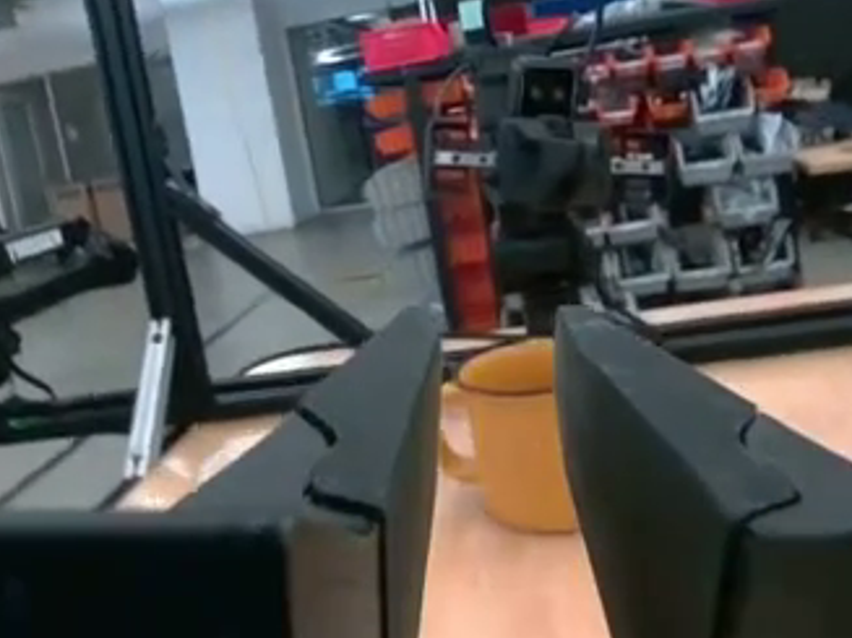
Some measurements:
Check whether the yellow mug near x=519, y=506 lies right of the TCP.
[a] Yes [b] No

a

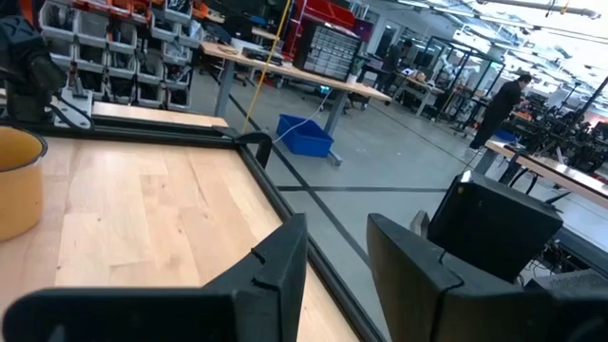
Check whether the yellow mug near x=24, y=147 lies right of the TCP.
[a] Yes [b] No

b

